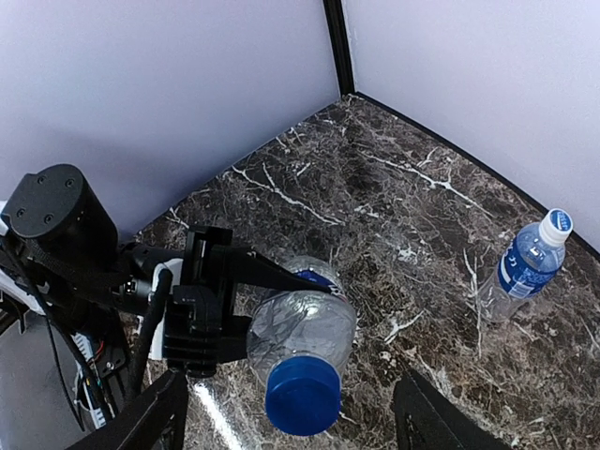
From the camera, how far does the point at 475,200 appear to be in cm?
49.4

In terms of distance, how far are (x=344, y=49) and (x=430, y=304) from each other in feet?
1.98

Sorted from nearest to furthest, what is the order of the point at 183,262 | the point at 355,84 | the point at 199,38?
1. the point at 183,262
2. the point at 199,38
3. the point at 355,84

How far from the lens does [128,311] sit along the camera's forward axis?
0.21m

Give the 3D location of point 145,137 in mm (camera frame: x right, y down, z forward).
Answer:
(-284, -173, 570)

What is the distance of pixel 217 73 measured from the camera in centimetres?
58.1

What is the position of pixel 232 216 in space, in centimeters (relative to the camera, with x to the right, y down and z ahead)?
(-10.9, -1.8, 59.7)

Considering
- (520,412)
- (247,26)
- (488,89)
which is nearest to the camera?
(520,412)

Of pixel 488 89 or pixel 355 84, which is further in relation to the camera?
pixel 355 84

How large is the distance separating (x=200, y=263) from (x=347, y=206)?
0.39 metres

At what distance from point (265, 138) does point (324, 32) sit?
0.30 meters

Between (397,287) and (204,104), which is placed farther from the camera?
(204,104)

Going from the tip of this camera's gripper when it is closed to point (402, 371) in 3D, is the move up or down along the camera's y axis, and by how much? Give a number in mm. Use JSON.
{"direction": "down", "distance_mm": 140}

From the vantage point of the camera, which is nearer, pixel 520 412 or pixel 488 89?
pixel 520 412

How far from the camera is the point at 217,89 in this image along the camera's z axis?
60.3cm

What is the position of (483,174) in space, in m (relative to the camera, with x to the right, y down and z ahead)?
(0.357, -0.095, 0.519)

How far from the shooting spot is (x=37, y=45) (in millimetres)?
345

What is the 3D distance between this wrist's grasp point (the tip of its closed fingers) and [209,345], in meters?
0.05

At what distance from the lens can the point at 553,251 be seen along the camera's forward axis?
243 mm

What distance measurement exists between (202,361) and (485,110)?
0.59 metres

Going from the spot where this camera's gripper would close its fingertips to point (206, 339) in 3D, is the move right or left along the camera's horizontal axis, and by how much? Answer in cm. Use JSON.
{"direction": "left", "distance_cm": 3.5}

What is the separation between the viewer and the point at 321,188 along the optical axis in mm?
585

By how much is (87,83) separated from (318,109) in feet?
1.81

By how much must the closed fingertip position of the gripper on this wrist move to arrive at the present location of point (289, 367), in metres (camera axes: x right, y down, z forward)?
(-0.001, 0.006, 0.029)

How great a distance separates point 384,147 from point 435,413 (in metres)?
0.60

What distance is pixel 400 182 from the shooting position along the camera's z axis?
552 millimetres

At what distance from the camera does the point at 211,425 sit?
0.38m
